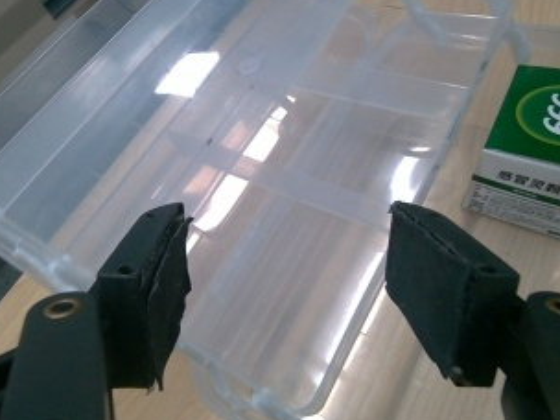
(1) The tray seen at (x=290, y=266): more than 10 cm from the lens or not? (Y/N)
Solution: Y
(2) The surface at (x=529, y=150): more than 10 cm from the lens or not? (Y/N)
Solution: Y
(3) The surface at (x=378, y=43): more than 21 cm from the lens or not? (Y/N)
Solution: Y
